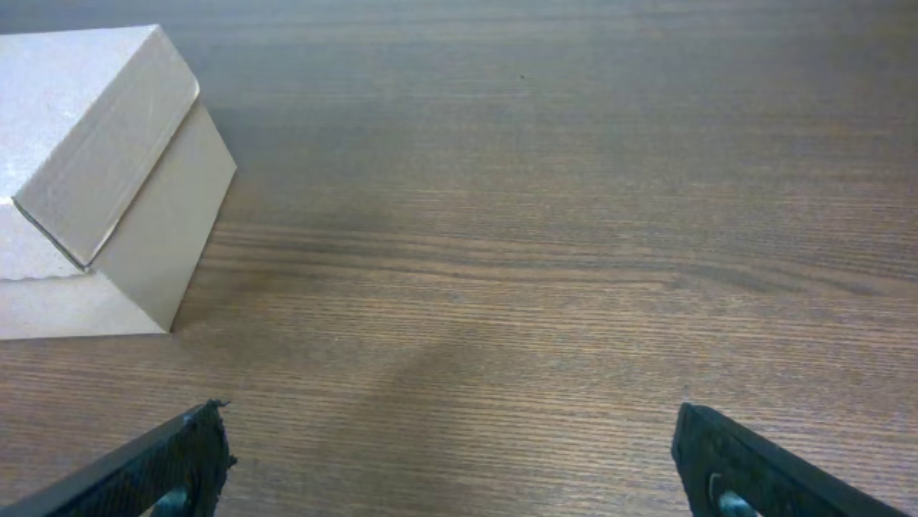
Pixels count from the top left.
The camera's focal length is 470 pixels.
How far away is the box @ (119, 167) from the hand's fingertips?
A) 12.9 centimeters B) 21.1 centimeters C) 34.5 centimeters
B)
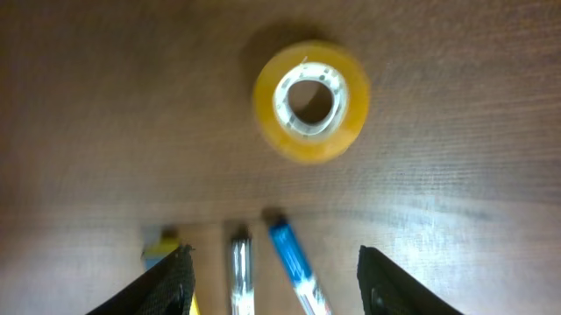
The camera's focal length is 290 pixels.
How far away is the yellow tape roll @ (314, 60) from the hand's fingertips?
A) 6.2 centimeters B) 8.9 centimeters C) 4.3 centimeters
B)
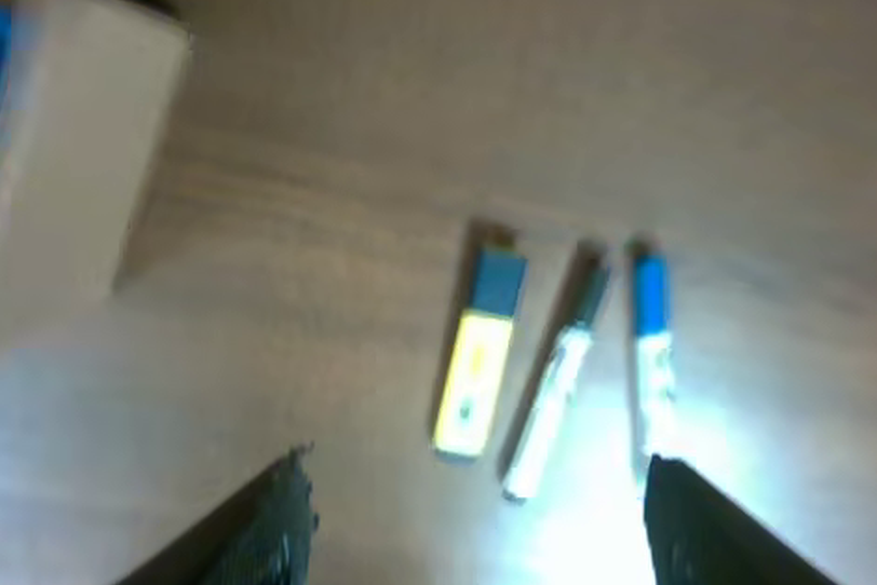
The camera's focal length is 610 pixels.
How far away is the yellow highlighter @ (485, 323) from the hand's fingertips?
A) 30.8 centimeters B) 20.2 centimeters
B)
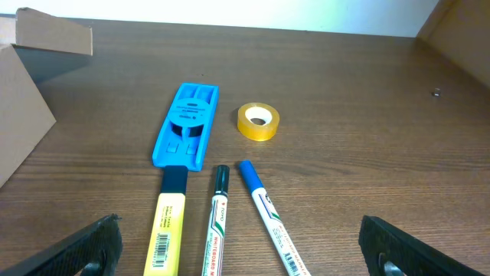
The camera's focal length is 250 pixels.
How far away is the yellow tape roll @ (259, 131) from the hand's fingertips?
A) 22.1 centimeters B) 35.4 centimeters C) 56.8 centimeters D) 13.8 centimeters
A)
